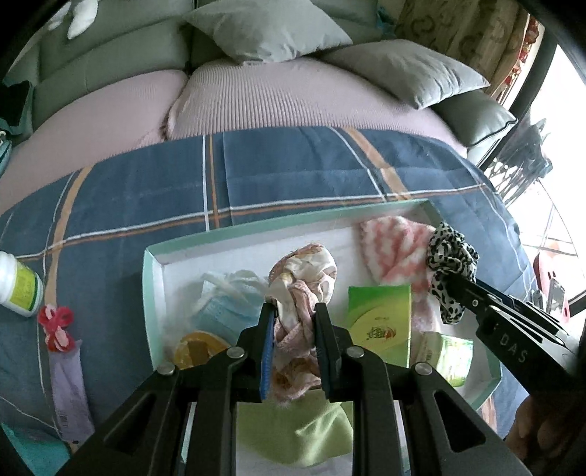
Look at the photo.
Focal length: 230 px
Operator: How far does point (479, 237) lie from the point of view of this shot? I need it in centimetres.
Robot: The depth of point (479, 237) is 24.3 cm.
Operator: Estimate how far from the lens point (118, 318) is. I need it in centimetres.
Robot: Measured from the camera, point (118, 318) is 14.2 cm away.
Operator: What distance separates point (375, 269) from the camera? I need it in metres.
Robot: From where the picture was taken, point (375, 269) is about 0.192 m away.
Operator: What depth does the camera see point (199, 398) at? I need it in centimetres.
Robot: Relative to the camera, point (199, 398) sits at a depth of 5.0 cm.
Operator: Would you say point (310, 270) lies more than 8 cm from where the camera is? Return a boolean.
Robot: True
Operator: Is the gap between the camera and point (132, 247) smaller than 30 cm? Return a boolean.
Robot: True
